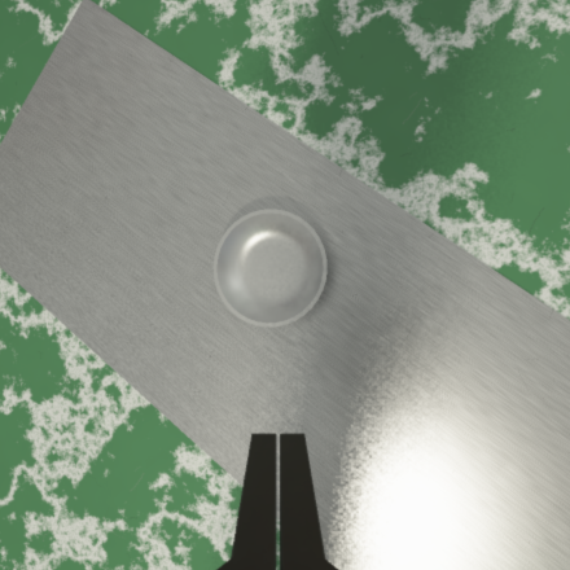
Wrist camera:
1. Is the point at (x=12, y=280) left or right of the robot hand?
Pretty sure it's left.
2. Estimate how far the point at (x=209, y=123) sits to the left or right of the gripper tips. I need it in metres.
0.055 m to the left, roughly.
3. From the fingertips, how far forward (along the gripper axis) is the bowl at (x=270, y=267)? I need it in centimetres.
About 21.8 cm along the axis.
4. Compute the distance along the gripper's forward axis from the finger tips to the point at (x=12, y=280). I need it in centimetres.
The point at (x=12, y=280): 27.6 cm.
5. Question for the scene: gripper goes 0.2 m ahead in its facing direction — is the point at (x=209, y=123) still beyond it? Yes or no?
Yes
